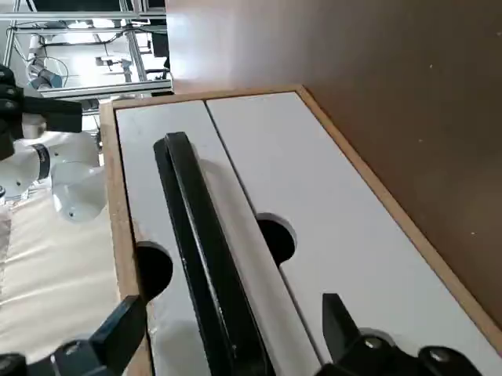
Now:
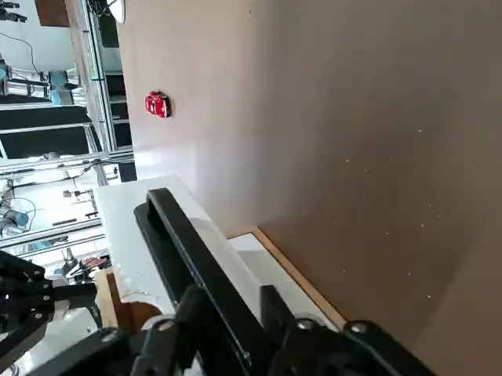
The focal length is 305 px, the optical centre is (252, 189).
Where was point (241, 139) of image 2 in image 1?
out of view
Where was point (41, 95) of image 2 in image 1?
out of view
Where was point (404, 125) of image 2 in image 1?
out of view
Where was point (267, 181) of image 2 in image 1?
[330, 16]
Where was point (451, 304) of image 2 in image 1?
out of view
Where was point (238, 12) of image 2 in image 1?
out of view
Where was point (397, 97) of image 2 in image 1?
out of view
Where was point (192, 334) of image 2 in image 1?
on the gripper
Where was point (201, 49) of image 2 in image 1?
out of view
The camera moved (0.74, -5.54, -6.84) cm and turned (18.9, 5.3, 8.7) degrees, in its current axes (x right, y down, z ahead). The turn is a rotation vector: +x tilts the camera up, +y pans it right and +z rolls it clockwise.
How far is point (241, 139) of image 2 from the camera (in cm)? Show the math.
Same point in image 1: out of view, so can't triangulate
Depth ≈ 41.5 cm
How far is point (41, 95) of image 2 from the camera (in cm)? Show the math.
Same point in image 1: out of view, so can't triangulate
Depth ≈ 236.4 cm
